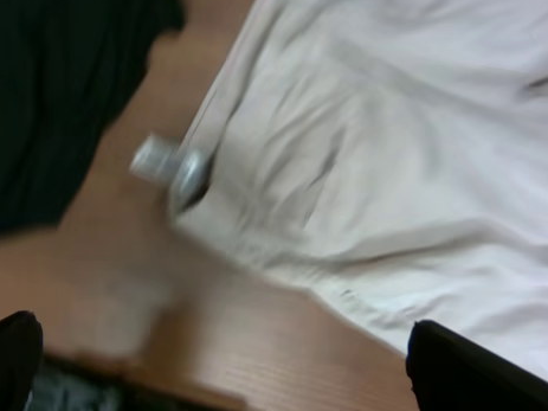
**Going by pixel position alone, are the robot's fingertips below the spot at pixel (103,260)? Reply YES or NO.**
YES

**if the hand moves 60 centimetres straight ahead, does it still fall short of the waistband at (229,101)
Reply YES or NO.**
NO

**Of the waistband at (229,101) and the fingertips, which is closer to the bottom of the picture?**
the fingertips

